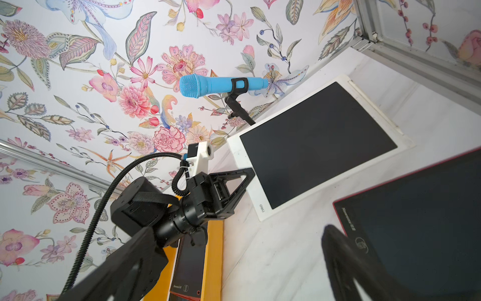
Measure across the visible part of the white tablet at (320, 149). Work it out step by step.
True span: about 14.6 cm
Edges: (297, 101), (336, 181)
Span in the image = sqrt((336 - 297)^2 + (181 - 101)^2) = 89 px
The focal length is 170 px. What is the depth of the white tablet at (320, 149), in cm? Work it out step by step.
Depth = focal length * true span / span in the image = 170 * 14.6 / 89 = 27.9 cm
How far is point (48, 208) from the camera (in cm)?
67.9
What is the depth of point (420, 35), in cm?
37.8
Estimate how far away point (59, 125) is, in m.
0.635
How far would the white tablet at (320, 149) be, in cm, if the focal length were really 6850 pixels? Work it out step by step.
Depth = focal length * true span / span in the image = 6850 * 14.6 / 89 = 1123.7 cm
